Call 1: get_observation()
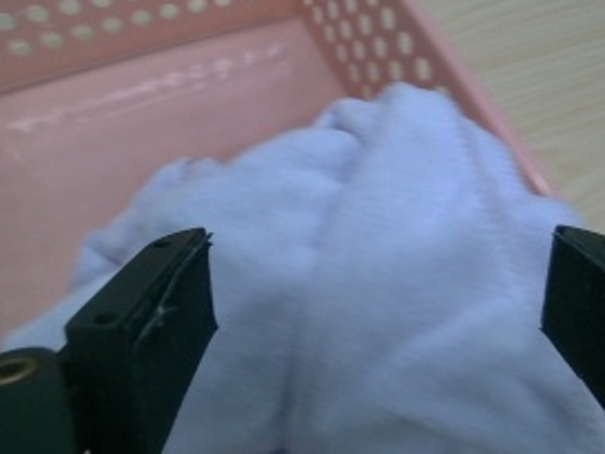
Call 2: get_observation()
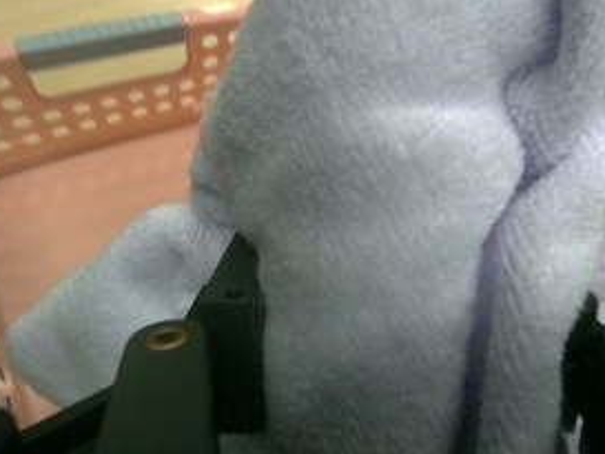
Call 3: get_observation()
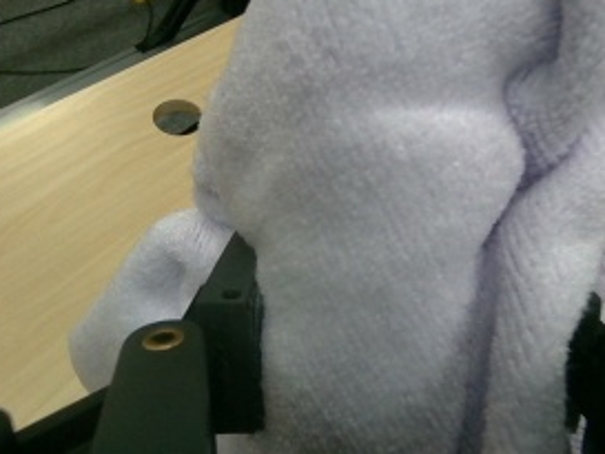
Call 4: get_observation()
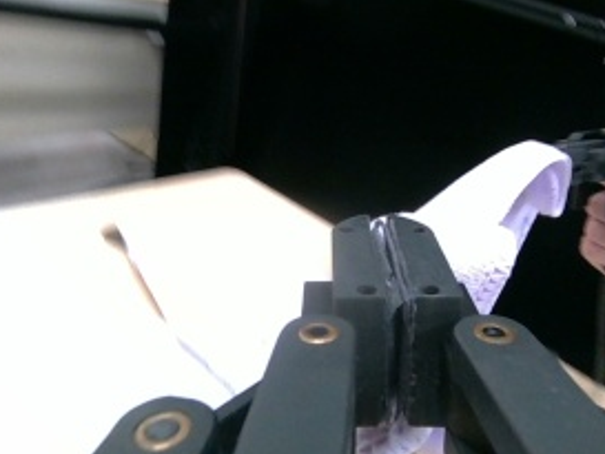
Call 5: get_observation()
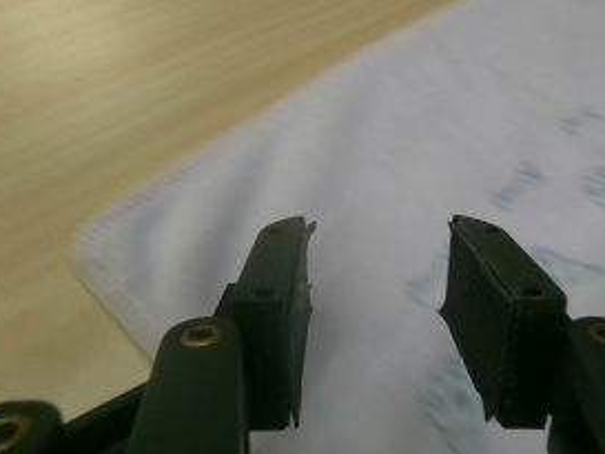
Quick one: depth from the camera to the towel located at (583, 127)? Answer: 205 millimetres
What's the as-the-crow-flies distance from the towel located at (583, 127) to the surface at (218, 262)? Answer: 170 millimetres
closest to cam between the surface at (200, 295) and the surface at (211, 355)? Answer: the surface at (211, 355)
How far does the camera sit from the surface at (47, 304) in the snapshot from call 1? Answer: 219 millimetres
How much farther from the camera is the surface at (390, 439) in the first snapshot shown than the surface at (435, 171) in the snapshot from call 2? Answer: 69 millimetres
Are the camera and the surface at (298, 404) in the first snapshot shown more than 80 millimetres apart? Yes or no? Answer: yes
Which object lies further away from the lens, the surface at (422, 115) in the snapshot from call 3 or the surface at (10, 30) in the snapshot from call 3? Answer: the surface at (10, 30) in the snapshot from call 3
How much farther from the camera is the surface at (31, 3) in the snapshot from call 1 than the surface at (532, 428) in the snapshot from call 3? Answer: 168 millimetres
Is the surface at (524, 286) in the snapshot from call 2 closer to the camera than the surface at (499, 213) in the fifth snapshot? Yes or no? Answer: yes
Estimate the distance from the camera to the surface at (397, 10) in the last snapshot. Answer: 228 millimetres
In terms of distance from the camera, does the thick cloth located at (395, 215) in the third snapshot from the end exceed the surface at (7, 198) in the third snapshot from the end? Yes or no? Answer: no
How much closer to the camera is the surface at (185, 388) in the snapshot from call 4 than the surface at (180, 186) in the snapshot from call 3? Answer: 79 millimetres
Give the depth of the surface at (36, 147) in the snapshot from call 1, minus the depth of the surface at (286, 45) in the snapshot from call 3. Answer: 183 millimetres
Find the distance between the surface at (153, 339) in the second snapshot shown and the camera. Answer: 72 millimetres
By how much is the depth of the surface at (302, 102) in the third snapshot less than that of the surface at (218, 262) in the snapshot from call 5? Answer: 78 millimetres
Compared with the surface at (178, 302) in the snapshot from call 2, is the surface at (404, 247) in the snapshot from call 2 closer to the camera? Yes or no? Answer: yes
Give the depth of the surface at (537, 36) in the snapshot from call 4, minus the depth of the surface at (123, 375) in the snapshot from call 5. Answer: 899 millimetres
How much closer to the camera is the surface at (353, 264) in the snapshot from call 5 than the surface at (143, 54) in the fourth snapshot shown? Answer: 1697 millimetres
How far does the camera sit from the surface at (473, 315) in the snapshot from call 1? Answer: 133 millimetres
